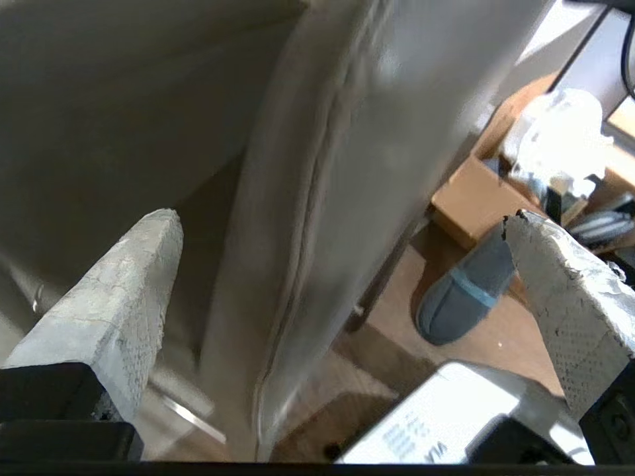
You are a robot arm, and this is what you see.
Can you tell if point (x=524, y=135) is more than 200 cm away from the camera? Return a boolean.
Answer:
false
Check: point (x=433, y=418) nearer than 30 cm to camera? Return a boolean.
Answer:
false
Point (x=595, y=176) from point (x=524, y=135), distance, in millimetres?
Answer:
around 208 mm
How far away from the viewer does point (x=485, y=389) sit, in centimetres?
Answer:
around 61.5 cm
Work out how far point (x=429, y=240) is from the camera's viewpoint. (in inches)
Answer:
around 41.6 in
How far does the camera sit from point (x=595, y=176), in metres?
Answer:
around 0.904 m
